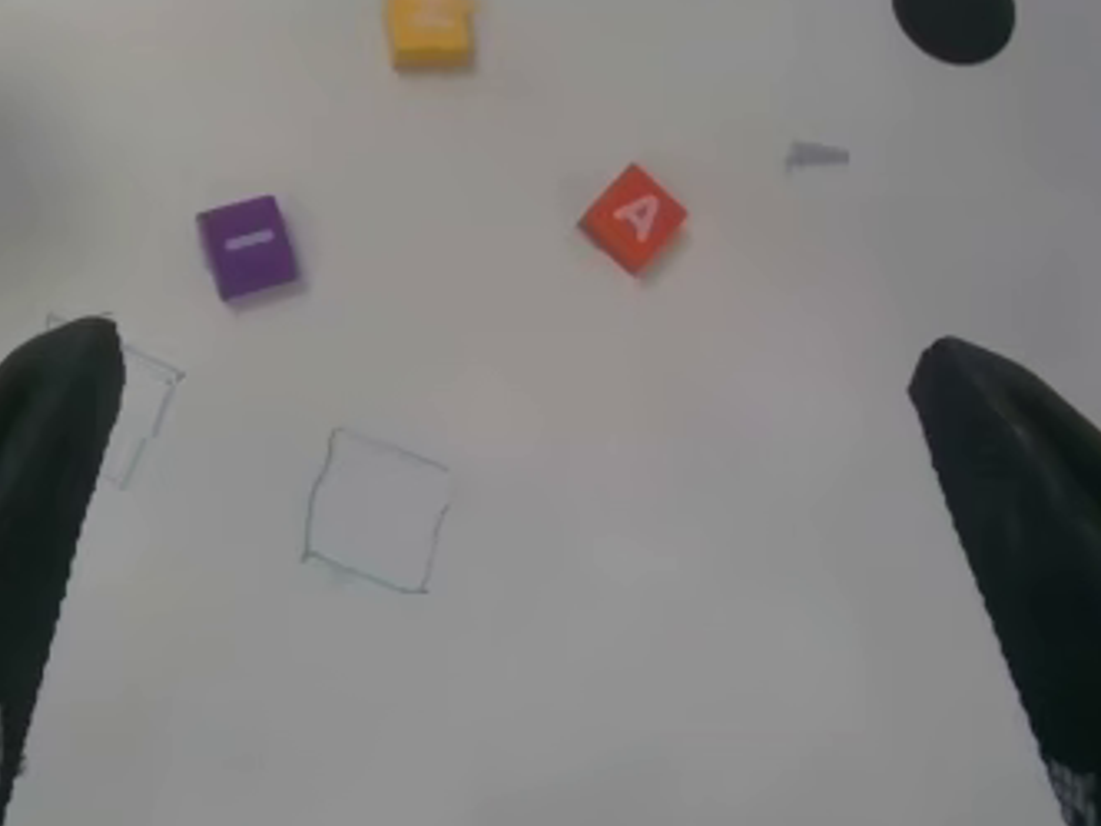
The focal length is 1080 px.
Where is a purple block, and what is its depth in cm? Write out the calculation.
Pixel: (247, 237)
Endpoints: (234, 203), (262, 291)
Size in pixels = √((262 − 234)² + (291 − 203)²) = 92 px
Real size ≈ 3.4 cm
Distance from the camera = focal length × real size ÷ size in pixels = 1080 × 3.4 ÷ 92 = 39.9 cm
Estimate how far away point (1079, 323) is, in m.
0.455
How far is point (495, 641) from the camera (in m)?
0.394
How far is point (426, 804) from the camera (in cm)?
38.1
